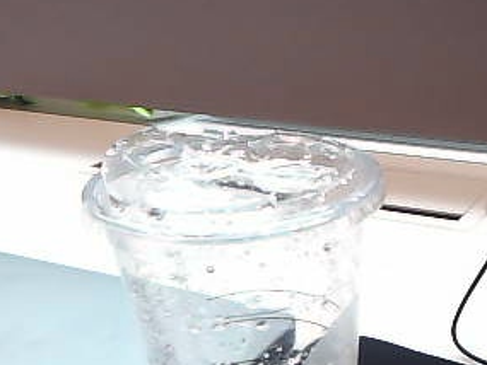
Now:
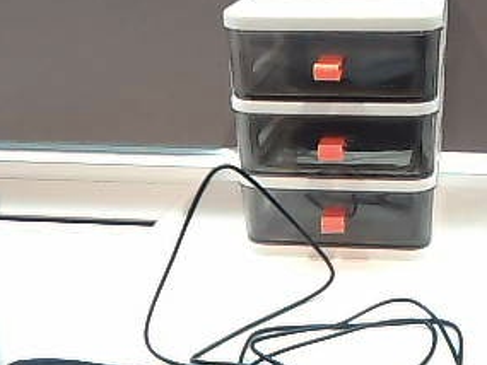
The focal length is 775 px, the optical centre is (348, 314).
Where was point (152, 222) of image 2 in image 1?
[458, 217]
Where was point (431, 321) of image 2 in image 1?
out of view
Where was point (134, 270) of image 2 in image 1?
[445, 264]
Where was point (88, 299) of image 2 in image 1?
[396, 285]
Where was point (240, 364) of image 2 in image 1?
out of view
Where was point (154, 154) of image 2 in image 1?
[461, 150]
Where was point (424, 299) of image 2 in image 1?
out of view
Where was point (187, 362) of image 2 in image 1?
out of view
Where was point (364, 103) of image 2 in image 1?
out of view
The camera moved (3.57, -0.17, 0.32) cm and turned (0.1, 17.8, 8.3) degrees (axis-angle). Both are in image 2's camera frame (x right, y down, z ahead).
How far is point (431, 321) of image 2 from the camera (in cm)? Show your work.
Match in image 1: out of view, so can't triangulate
Depth ≈ 45.0 cm
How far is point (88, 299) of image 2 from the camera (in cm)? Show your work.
Match in image 1: (396, 285)
Lens distortion: small
Without the rotation = (396, 285) rotated by (-0.1, -17.8, -8.3) degrees = (147, 297)
Disparity in x = 147 - 88 = 59 px
Pixels from centre = 147 - 348 = -201 px
Depth = (focal length * move right - pixels from centre * move ahead) / disparity = (775 * 3.57 - (-201) * 0.32) / 59 = (2766.75 - (-64.32)) / 59 = 2831.07 / 59 = 48.0 cm
